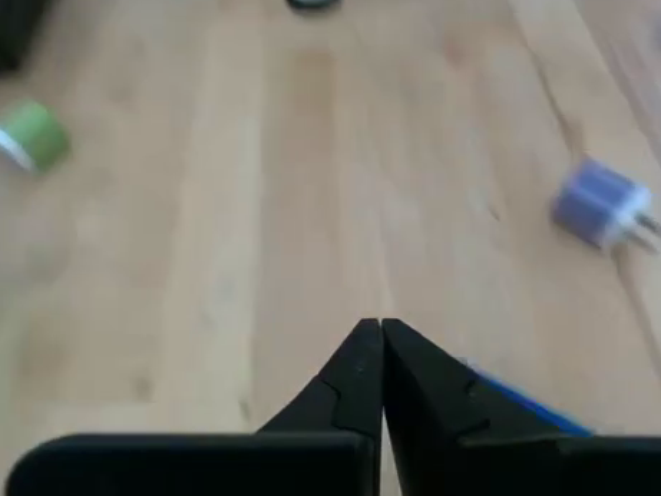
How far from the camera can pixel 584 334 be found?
21.6cm

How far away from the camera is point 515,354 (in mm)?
214

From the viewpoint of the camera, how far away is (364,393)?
0.225ft

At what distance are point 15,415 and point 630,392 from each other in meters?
0.28

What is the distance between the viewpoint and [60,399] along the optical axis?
21.8 centimetres

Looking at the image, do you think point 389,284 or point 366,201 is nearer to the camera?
point 389,284

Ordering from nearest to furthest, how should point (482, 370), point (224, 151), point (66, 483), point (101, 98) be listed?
point (66, 483)
point (482, 370)
point (224, 151)
point (101, 98)

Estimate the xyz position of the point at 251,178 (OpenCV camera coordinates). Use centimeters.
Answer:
(-4.7, -4.1, 27.8)

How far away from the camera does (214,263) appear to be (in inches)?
9.84

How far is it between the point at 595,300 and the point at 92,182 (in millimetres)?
290

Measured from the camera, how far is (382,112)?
298 mm

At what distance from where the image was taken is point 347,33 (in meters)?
0.34

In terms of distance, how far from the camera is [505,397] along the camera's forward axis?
2.64 inches

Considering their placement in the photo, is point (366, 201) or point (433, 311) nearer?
point (433, 311)

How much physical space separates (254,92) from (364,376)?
10.92 inches

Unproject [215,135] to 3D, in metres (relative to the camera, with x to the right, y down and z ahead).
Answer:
(-0.073, -0.072, 0.298)

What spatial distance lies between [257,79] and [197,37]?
7.0 cm

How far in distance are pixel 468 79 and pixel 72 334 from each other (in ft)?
0.92

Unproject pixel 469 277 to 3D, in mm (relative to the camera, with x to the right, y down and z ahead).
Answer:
(71, 15, 236)

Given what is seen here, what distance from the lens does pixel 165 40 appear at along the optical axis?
350mm

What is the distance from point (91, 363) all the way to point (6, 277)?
79 mm

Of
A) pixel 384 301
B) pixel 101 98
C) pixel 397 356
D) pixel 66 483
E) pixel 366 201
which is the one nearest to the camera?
pixel 66 483

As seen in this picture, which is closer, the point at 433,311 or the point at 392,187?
the point at 433,311
